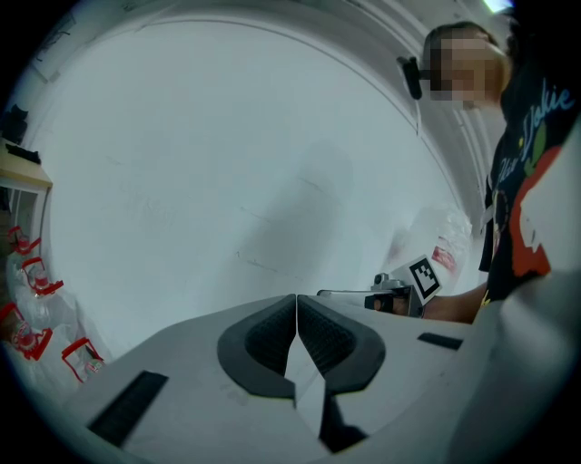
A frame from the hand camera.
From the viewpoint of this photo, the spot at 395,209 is 56.3cm away.
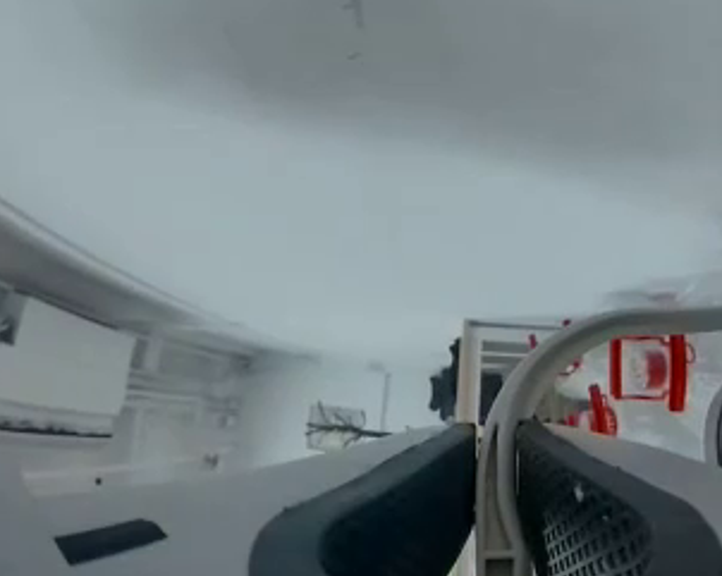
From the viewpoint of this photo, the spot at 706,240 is 41.1cm away.
